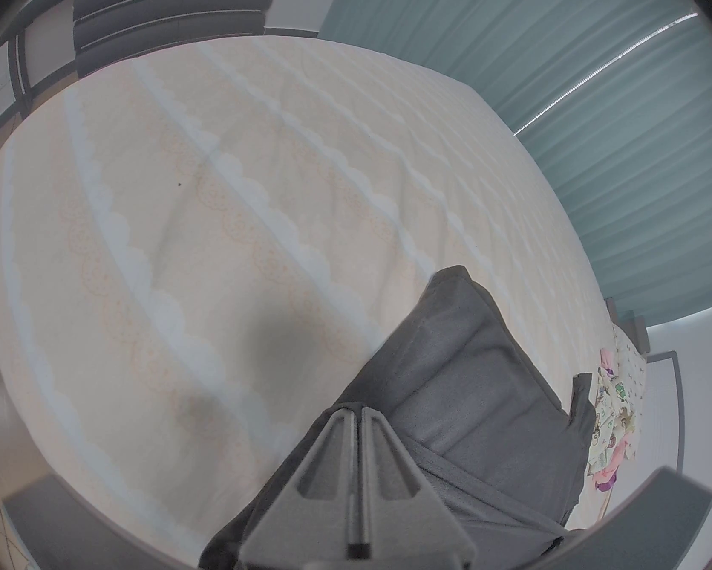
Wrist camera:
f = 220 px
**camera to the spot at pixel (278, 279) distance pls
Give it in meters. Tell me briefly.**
The depth of the spot at pixel (278, 279) is 0.114 meters.

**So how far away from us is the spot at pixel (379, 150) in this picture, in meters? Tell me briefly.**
The distance from the camera to the spot at pixel (379, 150) is 0.198 meters.

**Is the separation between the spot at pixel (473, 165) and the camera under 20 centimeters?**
no

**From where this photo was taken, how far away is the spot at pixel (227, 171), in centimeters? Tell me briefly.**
From the viewpoint of this photo, the spot at pixel (227, 171) is 12.0 centimeters away.

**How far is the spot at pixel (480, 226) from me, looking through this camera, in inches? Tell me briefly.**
From the viewpoint of this photo, the spot at pixel (480, 226) is 9.4 inches away.

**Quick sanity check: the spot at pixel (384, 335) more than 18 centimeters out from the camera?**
no

